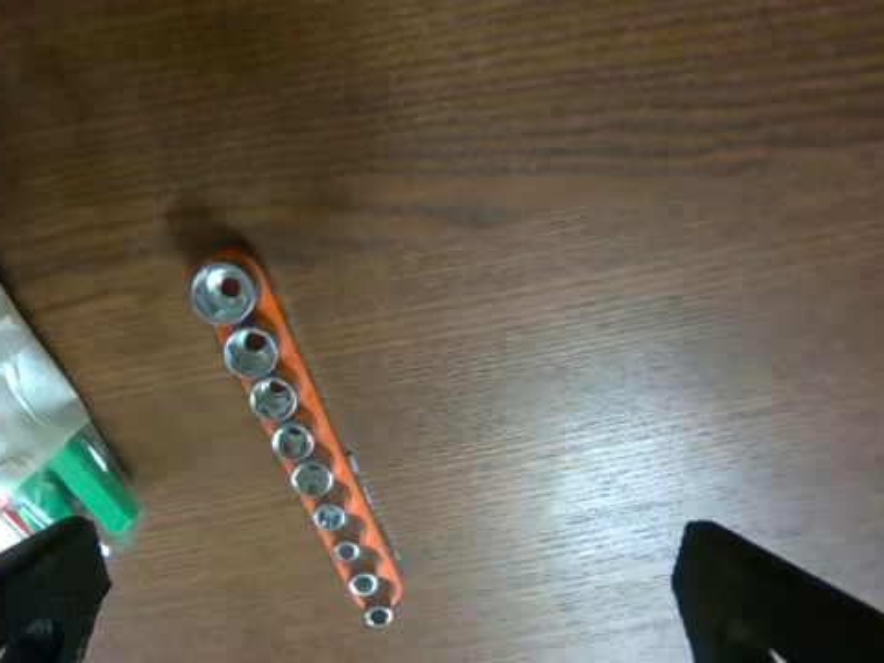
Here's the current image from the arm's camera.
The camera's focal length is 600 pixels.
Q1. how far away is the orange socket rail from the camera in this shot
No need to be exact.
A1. 18cm.

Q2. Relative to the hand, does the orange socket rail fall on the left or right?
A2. Left.

